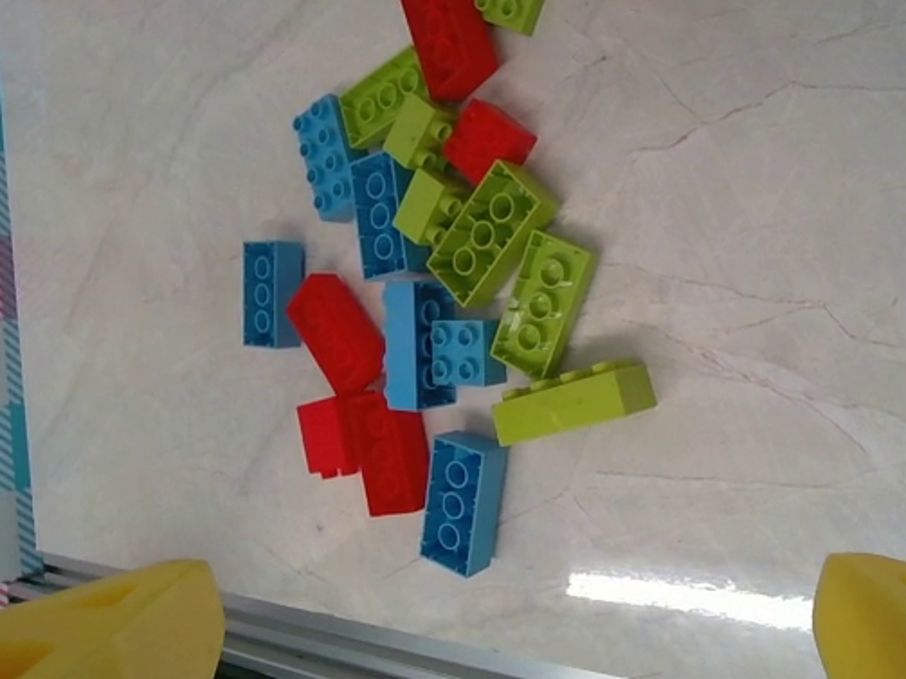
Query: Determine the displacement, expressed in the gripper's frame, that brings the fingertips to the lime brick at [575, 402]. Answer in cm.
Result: Right by 2.7 centimeters, down by 8.5 centimeters, forward by 18.1 centimeters.
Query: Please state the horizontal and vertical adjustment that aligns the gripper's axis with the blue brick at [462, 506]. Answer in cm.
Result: Left by 2.2 centimeters, down by 15.6 centimeters.
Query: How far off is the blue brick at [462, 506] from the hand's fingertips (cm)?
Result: About 25.4 centimeters.
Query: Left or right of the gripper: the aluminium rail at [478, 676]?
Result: Left.
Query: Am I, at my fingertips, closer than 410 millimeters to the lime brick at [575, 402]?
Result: Yes.
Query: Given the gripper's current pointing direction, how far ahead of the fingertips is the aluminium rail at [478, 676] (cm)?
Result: About 18.5 centimeters.
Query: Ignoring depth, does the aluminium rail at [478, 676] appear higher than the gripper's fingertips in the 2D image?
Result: No.
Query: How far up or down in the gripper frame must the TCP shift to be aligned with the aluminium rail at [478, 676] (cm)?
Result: Down by 25.9 centimeters.
